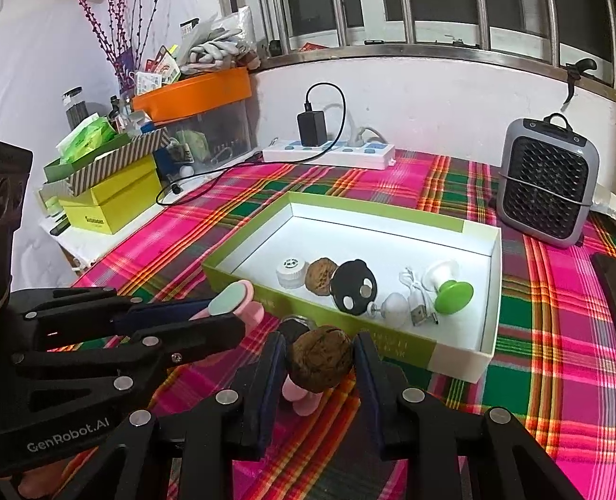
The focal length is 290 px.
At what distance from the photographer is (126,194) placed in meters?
0.44

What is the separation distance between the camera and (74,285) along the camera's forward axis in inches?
12.62

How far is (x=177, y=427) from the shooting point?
64 mm

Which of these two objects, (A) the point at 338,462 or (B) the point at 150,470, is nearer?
(B) the point at 150,470

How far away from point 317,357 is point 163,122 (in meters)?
0.61

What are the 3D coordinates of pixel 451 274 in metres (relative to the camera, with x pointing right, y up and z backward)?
(0.109, -0.018, -0.203)

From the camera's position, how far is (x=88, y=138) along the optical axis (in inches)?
17.60

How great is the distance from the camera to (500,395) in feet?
0.46

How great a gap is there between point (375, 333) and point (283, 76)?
594mm

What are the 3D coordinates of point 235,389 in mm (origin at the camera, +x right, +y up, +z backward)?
(-23, -43, -81)

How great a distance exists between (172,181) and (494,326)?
598 millimetres

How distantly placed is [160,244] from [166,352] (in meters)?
0.30

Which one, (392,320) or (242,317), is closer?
(242,317)

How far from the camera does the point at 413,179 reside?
0.41m

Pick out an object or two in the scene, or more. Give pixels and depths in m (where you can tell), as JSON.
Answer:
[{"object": "grey fan heater", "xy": [548, 177], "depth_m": 0.219}, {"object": "white cable", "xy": [413, 282]}, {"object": "walnut", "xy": [320, 275], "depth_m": 0.227}, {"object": "white power strip", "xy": [329, 151], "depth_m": 0.489}, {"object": "white cap", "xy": [291, 271], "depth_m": 0.245}, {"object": "green-and-white open box", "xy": [455, 357], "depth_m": 0.148}]

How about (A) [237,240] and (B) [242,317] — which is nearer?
(B) [242,317]

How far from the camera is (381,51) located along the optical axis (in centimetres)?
43.8

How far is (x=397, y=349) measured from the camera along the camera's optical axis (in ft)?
0.56
